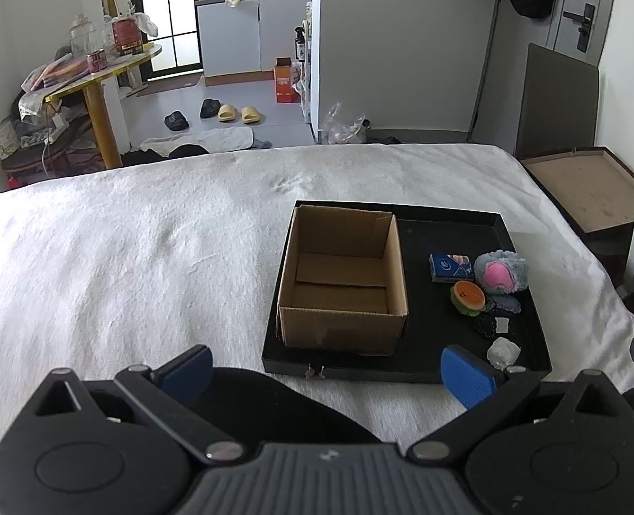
depth from camera for the spot at (434, 98) -> around 159.2 centimetres
depth from camera for the spot at (248, 224) -> around 61.9 centimetres
depth from camera for the spot at (519, 52) -> around 118.3 centimetres
depth from camera for the spot at (500, 229) -> around 57.6 centimetres
depth from camera for the spot at (479, 336) -> around 44.5 centimetres
depth from camera for the spot at (122, 215) -> around 65.1 centimetres
